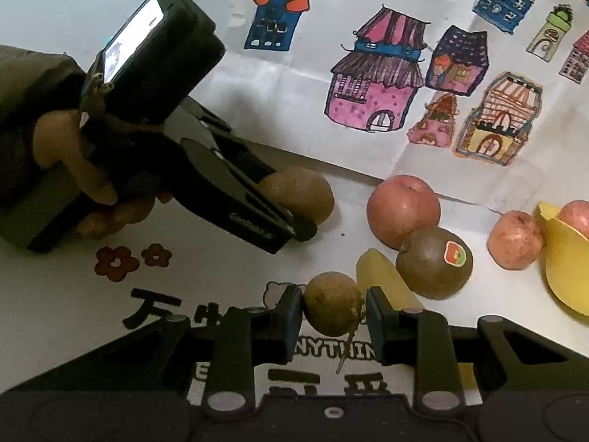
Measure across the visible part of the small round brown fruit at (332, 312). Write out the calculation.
Physical size ≈ 2.6 cm
Endpoints: (332, 271), (332, 337)
Size in the image = 337 − 271 = 66 px
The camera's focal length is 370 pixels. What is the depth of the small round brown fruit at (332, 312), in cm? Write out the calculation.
Distance from the camera = focal length × physical size ÷ size in the image = 370 × 2.6 ÷ 66 = 14.6 cm
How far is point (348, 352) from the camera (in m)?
0.229
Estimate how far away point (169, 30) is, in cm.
12.7
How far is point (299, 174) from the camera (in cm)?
29.2
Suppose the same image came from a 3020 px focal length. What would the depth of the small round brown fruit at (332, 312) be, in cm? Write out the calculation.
Distance from the camera = focal length × physical size ÷ size in the image = 3020 × 2.6 ÷ 66 = 119.0 cm
